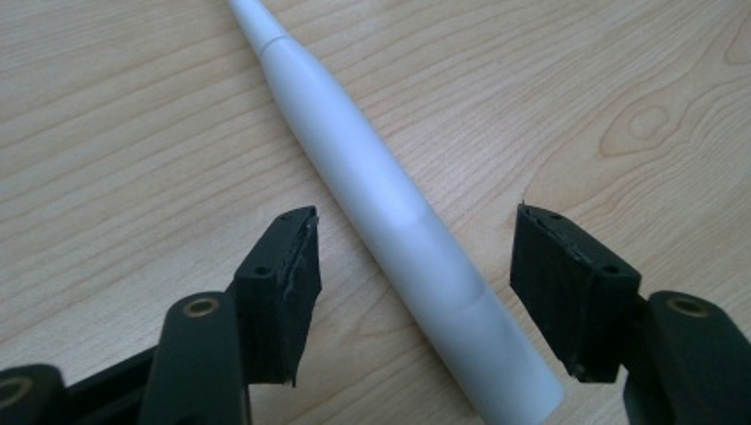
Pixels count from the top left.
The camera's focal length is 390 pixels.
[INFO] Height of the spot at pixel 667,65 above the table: 0.0 in
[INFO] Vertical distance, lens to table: 5.2 in
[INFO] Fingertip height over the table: 1.0 in
